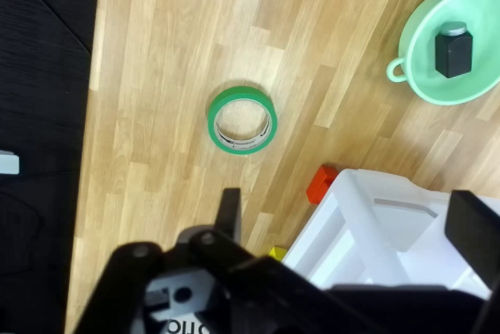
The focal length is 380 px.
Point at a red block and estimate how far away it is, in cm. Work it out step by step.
Position in the image: (321, 184)
Edges: (309, 201), (331, 167)
Apparent size = sqrt((331 - 309)^2 + (201 - 167)^2) = 40 px
Real size: about 7.0 cm
Depth = focal length * real size / apparent size = 380 * 7.0 / 40 = 66.5 cm
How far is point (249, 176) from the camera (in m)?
0.630
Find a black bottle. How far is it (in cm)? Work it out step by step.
Position in the image: (454, 54)
Edges: (453, 22), (454, 76)
Apparent size = sqrt((454 - 453)^2 + (76 - 22)^2) = 54 px
Real size: about 7.3 cm
Depth = focal length * real size / apparent size = 380 * 7.3 / 54 = 51.4 cm
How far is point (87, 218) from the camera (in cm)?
63.7
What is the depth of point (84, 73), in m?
1.259
